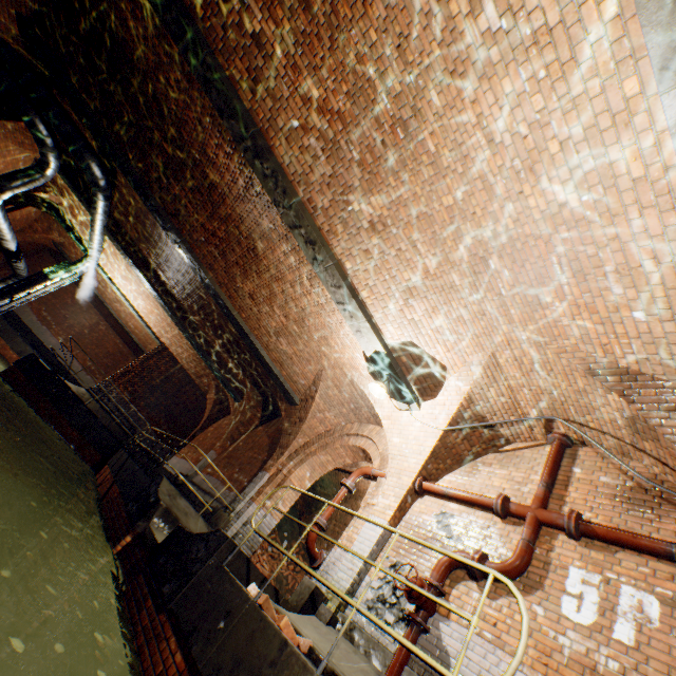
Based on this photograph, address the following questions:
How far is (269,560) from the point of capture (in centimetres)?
1161

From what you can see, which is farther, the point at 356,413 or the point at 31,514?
the point at 31,514

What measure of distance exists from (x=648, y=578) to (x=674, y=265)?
351cm

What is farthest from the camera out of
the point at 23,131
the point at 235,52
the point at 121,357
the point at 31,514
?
the point at 121,357

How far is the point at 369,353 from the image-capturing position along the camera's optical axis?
23.2 ft

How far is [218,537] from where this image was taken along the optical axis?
4.92 meters

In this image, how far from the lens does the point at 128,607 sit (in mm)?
4801

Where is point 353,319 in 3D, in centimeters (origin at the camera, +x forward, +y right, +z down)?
(676, 31, -37)

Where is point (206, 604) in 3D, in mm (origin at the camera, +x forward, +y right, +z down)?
(3939, -1533, 3108)

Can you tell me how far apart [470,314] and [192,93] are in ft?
21.3

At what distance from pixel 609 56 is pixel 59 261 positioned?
2987 cm

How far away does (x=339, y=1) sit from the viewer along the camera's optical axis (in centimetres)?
415

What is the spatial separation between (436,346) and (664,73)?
4328mm

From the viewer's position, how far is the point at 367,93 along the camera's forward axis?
457cm

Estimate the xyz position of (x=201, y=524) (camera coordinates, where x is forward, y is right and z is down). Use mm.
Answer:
(8531, -3452, 4706)

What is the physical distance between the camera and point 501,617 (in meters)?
4.29

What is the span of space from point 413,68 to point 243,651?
21.4ft

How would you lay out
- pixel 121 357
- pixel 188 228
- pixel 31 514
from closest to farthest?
pixel 188 228 < pixel 31 514 < pixel 121 357

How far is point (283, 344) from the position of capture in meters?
10.0

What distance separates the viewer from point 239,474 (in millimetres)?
11586

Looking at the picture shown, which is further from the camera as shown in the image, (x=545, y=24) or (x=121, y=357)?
(x=121, y=357)

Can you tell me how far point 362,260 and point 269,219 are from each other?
240 centimetres

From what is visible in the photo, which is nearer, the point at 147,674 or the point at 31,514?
the point at 147,674
